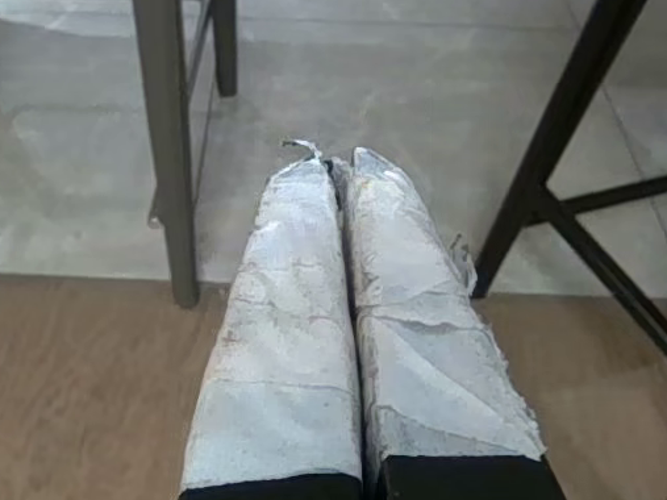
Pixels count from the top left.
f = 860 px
Q: The spot at pixel x=233, y=190 is how far from the camera? Tell me briefly.
A: Around 1.15 meters.
Q: More than 3 meters between the camera and the spot at pixel x=613, y=116? Reply YES or NO.
A: NO
Q: Let me know the depth of the spot at pixel x=271, y=134. Answer in a sentence.
A: The spot at pixel x=271, y=134 sits about 1.24 meters away.
